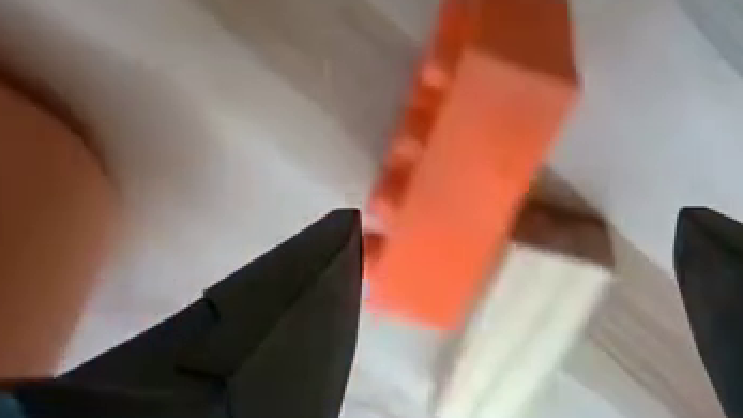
### Quick one: depth of the orange brick at pixel column 469, row 159? Use cm. Leave out the unit.
11.5

### Could you tell me the side and height adjustment to line the gripper up with the orange brick at pixel column 469, row 159? Use cm.
0.7 left, 1.0 up

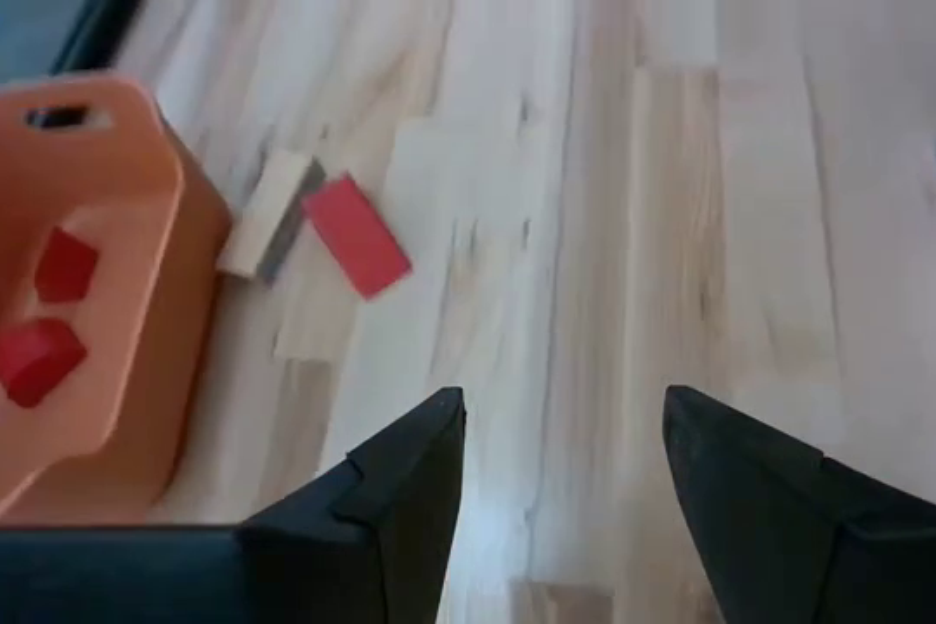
### Quick one: depth of the orange bowl at pixel column 125, row 260? Use cm. Leave out the unit.
31.1

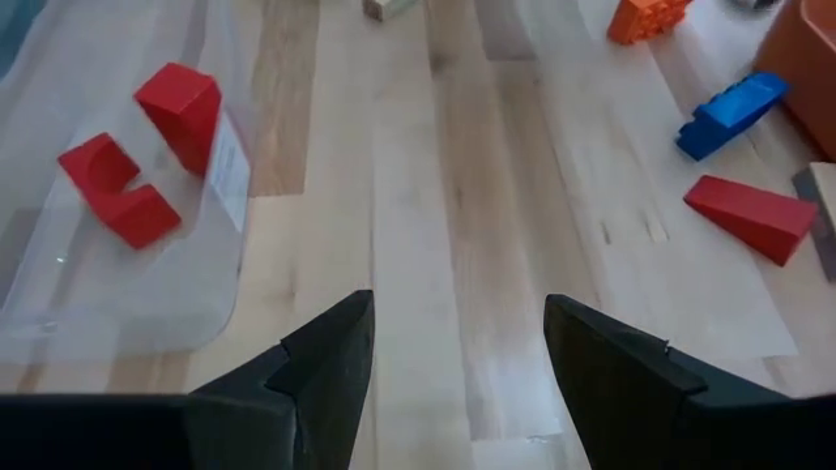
### Quick one: depth of the red wedge? Use cm. Leave out the unit.
24.3

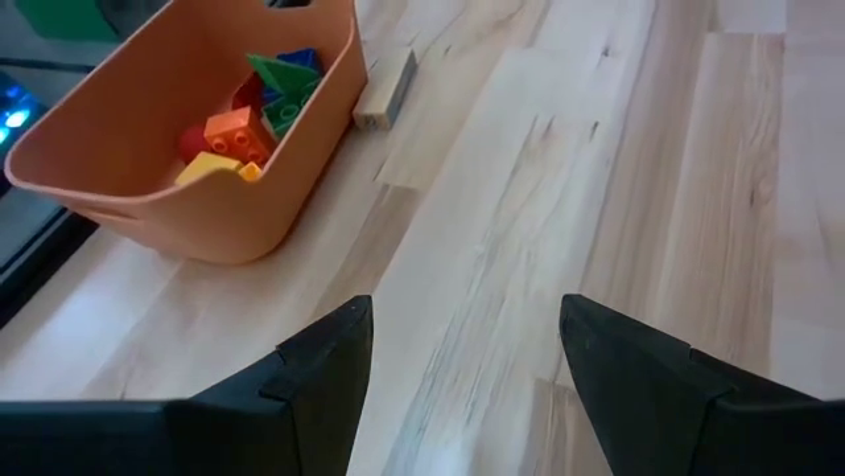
### Quick one: depth of the orange bowl at pixel column 132, row 126? Use cm. Leave out the unit.
28.3

